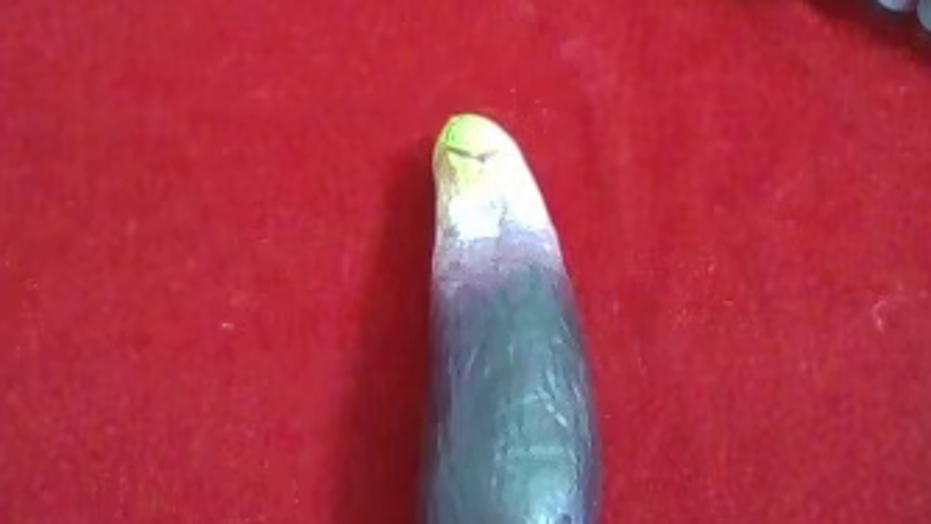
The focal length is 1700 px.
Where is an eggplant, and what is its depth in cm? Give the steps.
Pixel: (508, 489)
Opposite edges: (431, 380), (592, 385)
Size in pixels = √((592 - 431)² + (385 - 380)²) = 161 px
True size ≈ 3.9 cm
Depth = focal length · true size / size in pixels = 1700 · 3.9 / 161 = 41.2 cm
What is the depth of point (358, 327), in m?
0.46
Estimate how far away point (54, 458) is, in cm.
42.3
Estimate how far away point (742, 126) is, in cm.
50.9
